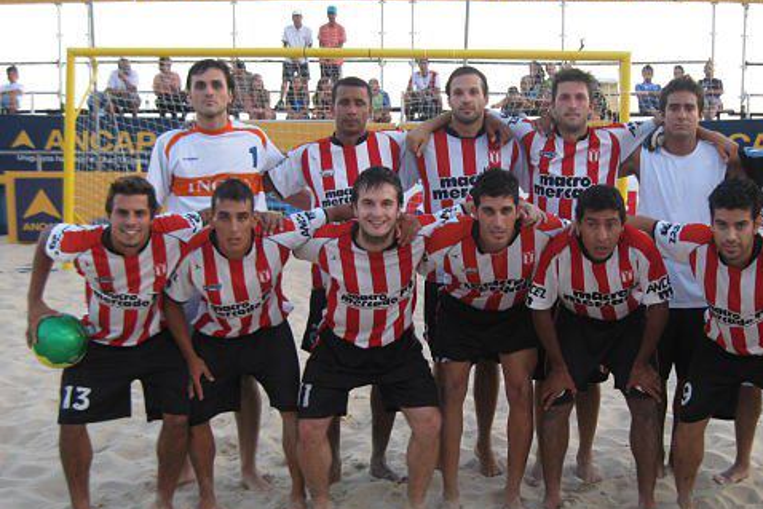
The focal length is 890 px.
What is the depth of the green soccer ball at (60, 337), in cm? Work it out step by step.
Opposite edges: (32, 344), (87, 344)
Physical span: about 23.3 cm
Span in the image = 87 - 32 = 55 px
Depth = focal length * physical span / span in the image = 890 * 23.3 / 55 = 377.0 cm
